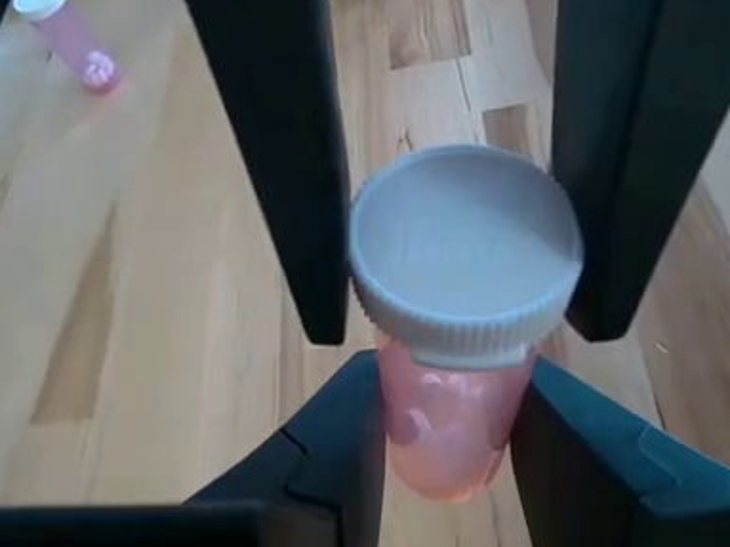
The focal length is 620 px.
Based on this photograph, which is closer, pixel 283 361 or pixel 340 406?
pixel 340 406

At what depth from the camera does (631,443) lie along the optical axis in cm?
7.0

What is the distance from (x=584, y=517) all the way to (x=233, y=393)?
7.92 inches

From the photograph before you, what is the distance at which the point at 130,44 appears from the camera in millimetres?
385

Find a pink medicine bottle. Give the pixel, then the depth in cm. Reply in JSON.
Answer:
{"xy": [443, 418], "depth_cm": 8.5}

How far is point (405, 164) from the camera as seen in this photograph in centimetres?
7.5

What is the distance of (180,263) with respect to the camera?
0.293 m

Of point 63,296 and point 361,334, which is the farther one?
point 63,296

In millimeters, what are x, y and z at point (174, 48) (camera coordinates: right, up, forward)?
(-114, 135, 373)

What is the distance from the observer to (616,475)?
0.063 meters

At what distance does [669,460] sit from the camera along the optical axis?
0.065 metres

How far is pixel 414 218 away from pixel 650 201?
0.026 metres

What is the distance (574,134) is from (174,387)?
0.742 feet

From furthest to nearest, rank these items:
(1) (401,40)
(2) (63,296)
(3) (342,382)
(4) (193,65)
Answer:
(4) (193,65) → (1) (401,40) → (2) (63,296) → (3) (342,382)

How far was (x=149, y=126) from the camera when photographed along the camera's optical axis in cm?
34.4

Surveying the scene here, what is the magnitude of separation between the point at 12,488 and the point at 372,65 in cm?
25.7

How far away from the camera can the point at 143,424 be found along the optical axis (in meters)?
0.258

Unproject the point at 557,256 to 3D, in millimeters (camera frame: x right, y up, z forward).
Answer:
(21, 2, 66)

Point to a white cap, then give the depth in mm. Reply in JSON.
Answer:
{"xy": [466, 250], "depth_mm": 67}
